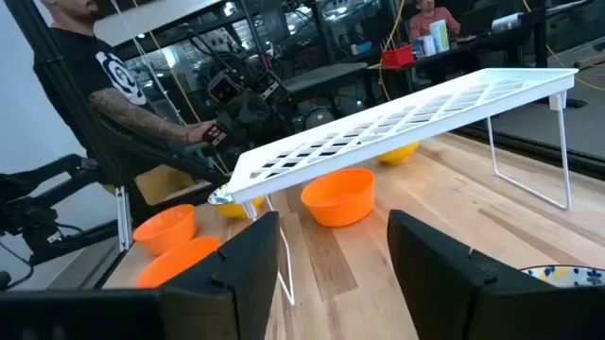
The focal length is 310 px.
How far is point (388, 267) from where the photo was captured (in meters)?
0.350

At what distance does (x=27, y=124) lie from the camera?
225.3cm

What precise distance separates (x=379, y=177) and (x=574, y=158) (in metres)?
0.277

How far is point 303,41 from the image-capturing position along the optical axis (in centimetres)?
167.7

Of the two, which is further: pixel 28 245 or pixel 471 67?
pixel 471 67

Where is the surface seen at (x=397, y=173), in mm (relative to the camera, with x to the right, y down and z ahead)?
(160, 4, 555)

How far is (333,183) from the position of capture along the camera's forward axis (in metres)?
0.525

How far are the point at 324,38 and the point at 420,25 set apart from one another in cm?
164.9

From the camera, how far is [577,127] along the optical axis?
7.453 feet

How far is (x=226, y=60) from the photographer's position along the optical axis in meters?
0.605

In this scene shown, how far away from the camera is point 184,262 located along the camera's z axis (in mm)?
473

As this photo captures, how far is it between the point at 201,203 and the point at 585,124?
282.4cm

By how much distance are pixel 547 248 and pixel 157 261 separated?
0.494m

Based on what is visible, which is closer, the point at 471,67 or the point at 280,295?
the point at 280,295

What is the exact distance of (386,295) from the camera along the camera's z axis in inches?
12.40

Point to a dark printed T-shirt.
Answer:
(90, 70)

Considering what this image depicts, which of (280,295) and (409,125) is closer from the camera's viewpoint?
(409,125)

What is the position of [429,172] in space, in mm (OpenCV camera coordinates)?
(205, 2, 521)
